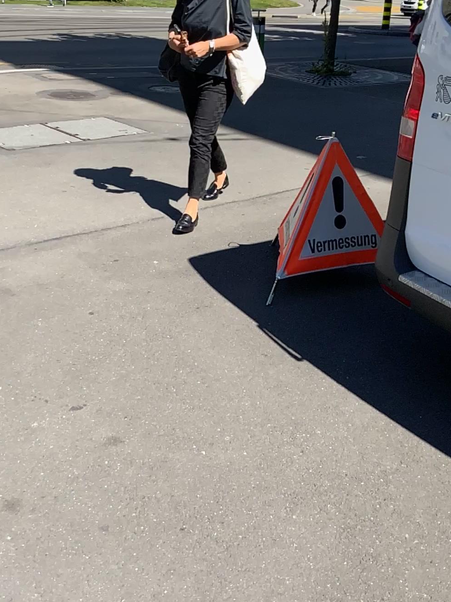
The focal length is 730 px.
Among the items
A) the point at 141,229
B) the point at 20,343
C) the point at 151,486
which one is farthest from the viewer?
the point at 141,229

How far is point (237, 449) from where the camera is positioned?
2.29 meters

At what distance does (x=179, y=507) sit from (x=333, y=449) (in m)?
0.56

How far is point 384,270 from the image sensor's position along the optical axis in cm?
266

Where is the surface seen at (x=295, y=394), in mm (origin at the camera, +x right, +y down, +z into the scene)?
(247, 329, 2600)

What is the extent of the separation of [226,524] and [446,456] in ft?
2.55

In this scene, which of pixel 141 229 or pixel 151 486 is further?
pixel 141 229

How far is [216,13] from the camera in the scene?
4.04 m

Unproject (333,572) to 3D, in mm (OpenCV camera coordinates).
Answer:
(267, 675, 1845)

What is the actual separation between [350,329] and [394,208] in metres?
0.66

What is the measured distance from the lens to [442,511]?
82.0 inches

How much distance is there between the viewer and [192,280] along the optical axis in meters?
3.45

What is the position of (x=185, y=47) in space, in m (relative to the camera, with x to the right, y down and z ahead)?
(-0.22, -1.42, 4.06)

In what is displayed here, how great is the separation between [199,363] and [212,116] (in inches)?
72.2

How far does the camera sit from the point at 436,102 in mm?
2351

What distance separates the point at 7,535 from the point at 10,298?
1.46 metres

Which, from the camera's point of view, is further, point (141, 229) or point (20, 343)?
point (141, 229)

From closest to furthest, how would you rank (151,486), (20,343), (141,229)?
(151,486), (20,343), (141,229)

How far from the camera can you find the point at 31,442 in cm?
225

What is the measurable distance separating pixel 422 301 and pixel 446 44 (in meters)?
0.84

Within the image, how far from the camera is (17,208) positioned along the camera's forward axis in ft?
14.0

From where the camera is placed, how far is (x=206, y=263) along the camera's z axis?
367cm
